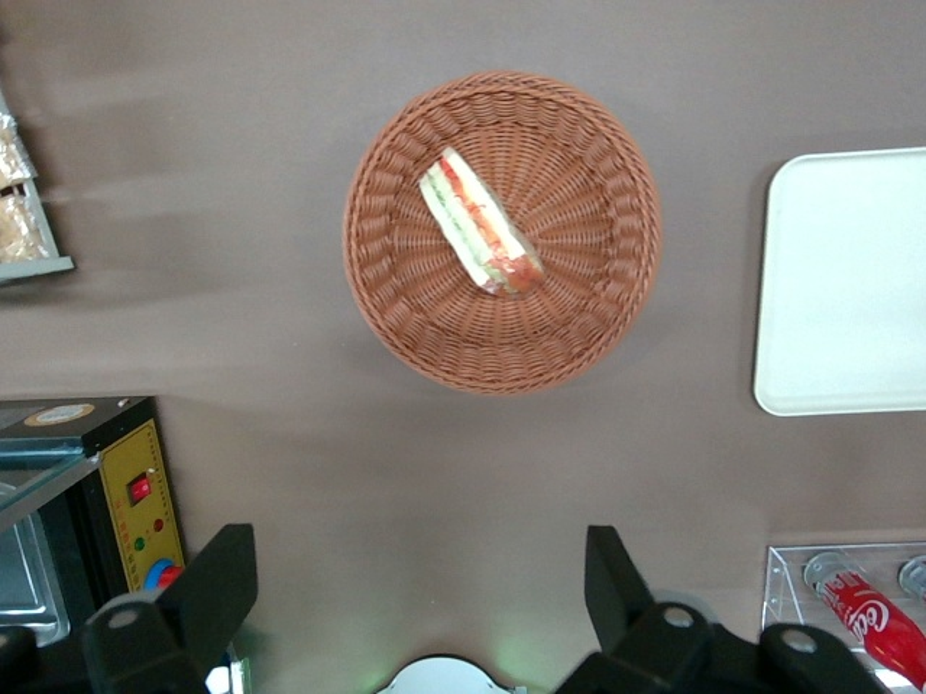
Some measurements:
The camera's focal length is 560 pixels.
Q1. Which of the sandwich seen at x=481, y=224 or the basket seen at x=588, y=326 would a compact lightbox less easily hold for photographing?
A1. the basket

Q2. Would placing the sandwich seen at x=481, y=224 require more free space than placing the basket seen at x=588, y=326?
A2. no

